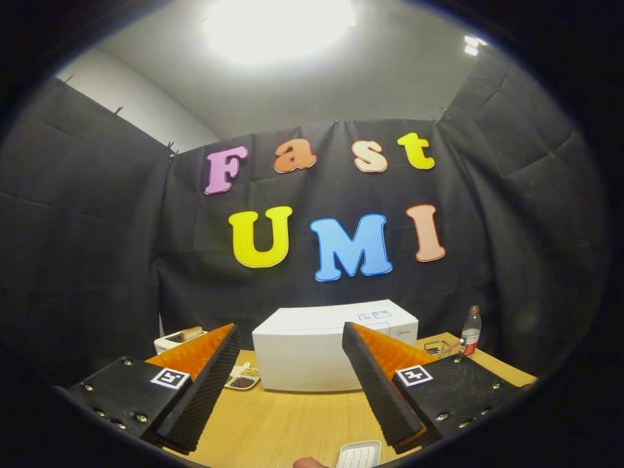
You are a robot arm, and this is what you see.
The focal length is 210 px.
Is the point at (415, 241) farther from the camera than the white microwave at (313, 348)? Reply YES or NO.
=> YES
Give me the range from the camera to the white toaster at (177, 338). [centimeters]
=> Roughly 48.4 centimeters
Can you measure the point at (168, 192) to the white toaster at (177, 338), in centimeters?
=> Roughly 93.7 centimeters
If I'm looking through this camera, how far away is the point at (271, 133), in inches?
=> Roughly 44.7 inches
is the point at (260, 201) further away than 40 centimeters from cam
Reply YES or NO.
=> YES
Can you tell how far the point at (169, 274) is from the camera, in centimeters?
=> Roughly 87.6 centimeters
